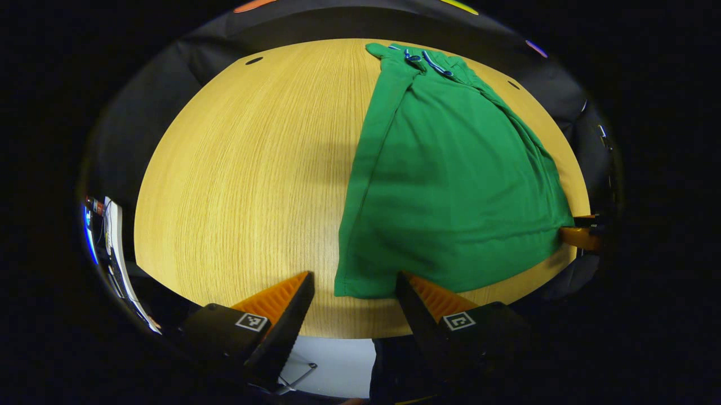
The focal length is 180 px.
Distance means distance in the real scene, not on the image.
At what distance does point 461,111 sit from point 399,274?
0.815 ft

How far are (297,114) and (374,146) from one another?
0.12 meters

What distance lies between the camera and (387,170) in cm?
16.4

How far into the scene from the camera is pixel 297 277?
5.05 inches

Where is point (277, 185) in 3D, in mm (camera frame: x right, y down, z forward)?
(-81, -23, 166)

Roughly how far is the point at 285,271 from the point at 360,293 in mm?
70

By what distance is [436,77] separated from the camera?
0.729 ft

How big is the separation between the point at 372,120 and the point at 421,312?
210 millimetres

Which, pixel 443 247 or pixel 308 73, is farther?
pixel 308 73

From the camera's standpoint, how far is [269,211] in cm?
15.8

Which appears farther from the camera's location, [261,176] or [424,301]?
[261,176]

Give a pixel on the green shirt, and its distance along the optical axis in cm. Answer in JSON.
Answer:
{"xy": [450, 174], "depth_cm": 16.0}

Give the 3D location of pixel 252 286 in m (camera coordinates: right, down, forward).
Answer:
(-0.103, 0.088, 0.135)

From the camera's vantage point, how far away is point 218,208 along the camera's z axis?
0.16m

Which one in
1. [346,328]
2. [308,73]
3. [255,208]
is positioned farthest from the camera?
[308,73]

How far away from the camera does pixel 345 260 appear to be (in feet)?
0.47

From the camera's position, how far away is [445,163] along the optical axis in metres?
0.16

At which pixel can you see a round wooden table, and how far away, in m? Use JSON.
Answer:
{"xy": [236, 169], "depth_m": 0.172}

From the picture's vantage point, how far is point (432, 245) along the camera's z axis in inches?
5.58
